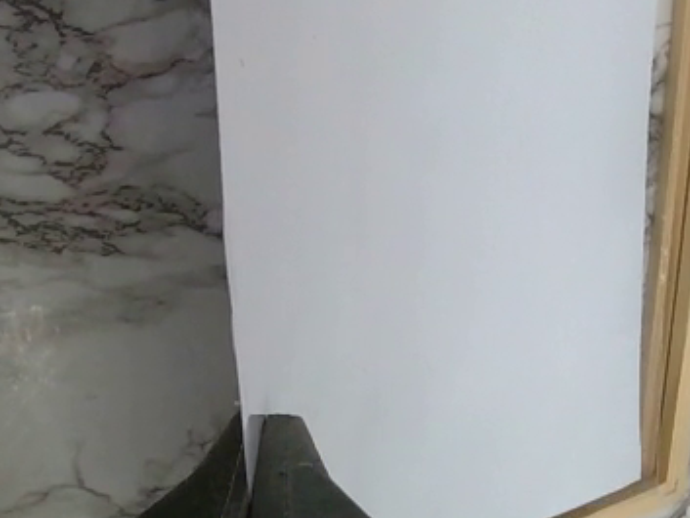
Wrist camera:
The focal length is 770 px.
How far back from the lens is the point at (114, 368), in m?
0.252 m
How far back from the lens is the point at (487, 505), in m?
0.322 m
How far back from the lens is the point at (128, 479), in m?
0.264 m
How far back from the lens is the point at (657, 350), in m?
0.363 m
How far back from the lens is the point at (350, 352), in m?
0.264 m
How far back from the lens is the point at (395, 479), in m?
0.291 m
